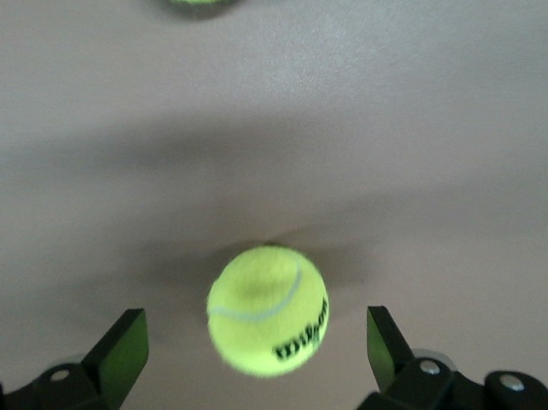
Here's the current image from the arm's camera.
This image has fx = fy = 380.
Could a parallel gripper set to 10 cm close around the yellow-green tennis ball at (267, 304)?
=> Yep
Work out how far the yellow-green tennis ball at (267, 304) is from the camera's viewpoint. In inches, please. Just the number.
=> 7.6
